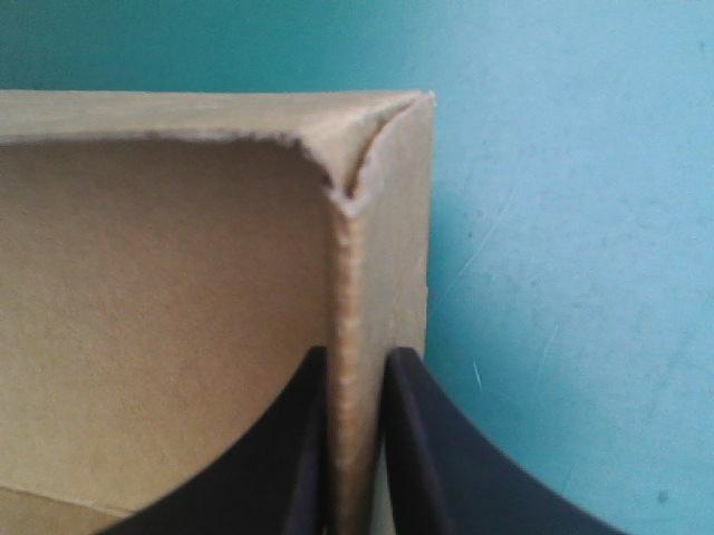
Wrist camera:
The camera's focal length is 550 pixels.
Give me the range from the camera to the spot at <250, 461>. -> 7.5 centimeters.
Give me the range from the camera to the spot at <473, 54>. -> 24.1 centimeters.
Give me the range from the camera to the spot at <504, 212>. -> 23.0 centimeters.
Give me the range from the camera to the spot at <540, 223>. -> 22.6 centimeters.
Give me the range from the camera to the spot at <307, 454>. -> 7.8 centimeters.
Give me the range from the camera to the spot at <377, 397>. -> 10.6 centimeters.
